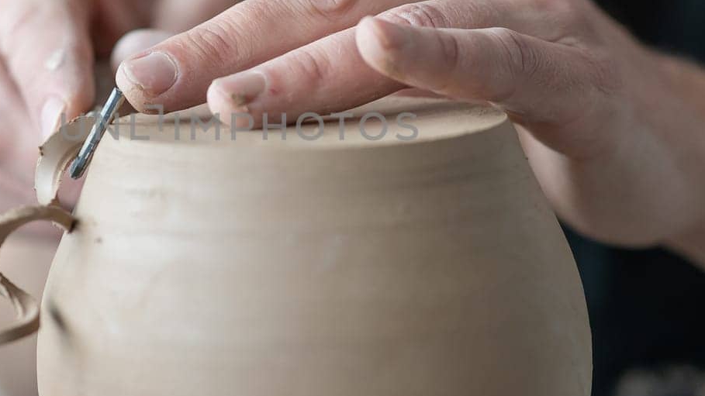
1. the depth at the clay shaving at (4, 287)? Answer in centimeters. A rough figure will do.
around 56 cm
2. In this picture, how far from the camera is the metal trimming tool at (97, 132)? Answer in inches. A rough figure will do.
around 22 in
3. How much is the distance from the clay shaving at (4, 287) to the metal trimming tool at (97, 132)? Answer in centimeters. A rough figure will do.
around 5 cm
